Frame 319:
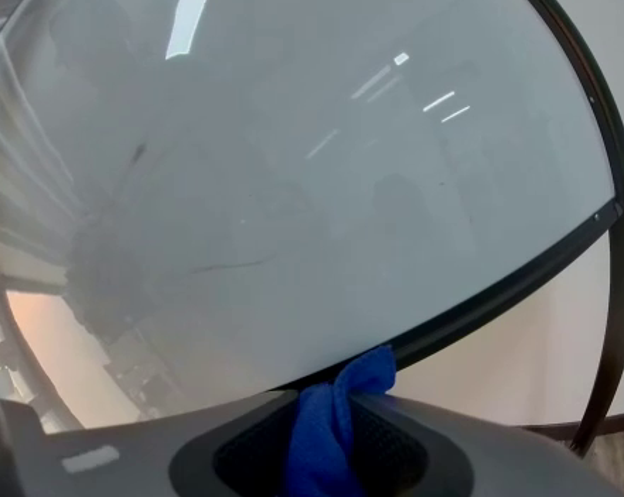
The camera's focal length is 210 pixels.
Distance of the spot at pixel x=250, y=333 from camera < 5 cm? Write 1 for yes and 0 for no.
0
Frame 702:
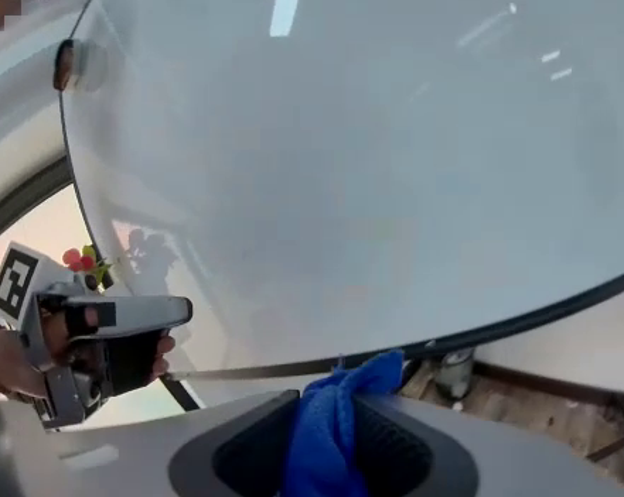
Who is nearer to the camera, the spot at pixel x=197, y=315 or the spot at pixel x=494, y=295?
spot at pixel x=494, y=295
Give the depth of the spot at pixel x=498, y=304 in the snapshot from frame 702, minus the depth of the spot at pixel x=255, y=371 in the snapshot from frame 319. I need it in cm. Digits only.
3.6
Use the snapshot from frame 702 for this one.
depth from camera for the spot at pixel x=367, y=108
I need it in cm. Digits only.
14.9
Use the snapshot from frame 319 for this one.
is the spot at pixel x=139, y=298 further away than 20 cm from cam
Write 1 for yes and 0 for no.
0
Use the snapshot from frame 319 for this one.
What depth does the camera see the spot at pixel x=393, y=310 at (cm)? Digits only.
9.6
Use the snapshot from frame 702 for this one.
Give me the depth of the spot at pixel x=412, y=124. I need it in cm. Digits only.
14.1
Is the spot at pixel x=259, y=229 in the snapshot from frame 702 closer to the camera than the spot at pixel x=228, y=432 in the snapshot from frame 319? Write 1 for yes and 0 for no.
0
